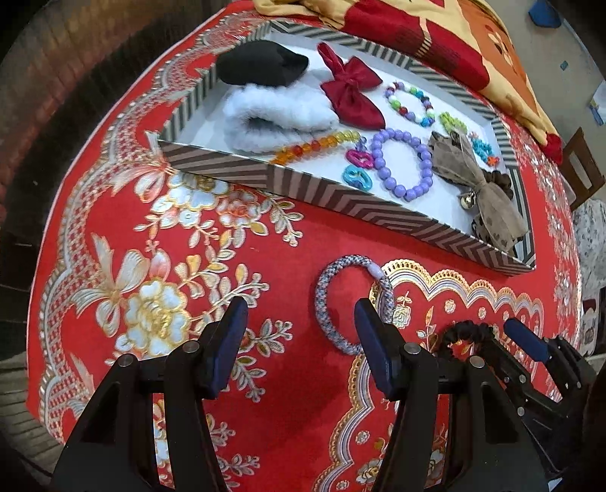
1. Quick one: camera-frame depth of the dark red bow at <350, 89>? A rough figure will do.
17cm
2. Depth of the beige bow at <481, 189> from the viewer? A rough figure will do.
15cm
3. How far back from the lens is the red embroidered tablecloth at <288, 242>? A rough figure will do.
15cm
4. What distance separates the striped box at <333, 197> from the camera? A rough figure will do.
14cm
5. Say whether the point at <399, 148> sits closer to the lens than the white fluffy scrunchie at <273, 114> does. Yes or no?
No
